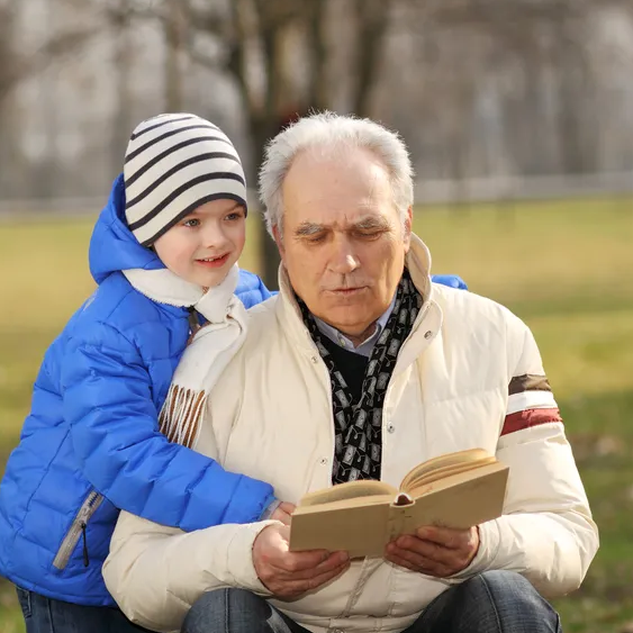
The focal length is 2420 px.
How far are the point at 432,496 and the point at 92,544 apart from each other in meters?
1.42

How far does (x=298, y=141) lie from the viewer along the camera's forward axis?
572 centimetres

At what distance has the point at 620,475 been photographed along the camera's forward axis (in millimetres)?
13613

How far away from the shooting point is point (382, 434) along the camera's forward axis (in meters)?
5.52

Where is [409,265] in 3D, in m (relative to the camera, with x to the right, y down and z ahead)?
(0.23, -0.12, 5.97)

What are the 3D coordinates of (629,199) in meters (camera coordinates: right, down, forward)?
(9.60, -3.59, 74.47)

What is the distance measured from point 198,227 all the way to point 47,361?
0.49 m

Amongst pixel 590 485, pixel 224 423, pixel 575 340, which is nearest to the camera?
pixel 224 423

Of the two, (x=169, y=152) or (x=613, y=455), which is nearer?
(x=169, y=152)

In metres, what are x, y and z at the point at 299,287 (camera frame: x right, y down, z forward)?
(-0.04, -0.07, 5.74)

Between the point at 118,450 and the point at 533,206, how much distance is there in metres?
70.4

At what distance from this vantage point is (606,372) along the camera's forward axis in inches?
799

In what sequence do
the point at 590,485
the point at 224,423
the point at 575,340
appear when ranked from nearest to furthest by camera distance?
the point at 224,423
the point at 590,485
the point at 575,340

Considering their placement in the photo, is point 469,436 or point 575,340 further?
point 575,340

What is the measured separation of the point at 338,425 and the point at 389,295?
36 cm

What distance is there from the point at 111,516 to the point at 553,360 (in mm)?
15642

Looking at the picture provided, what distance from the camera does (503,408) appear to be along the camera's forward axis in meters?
5.69

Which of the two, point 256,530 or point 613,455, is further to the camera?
point 613,455

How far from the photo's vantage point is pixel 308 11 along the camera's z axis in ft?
64.7

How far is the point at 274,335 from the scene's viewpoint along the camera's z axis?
5.84 m

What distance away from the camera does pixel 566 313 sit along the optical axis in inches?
1064

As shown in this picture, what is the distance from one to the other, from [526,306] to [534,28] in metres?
3.82

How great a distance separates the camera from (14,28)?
84.6 ft
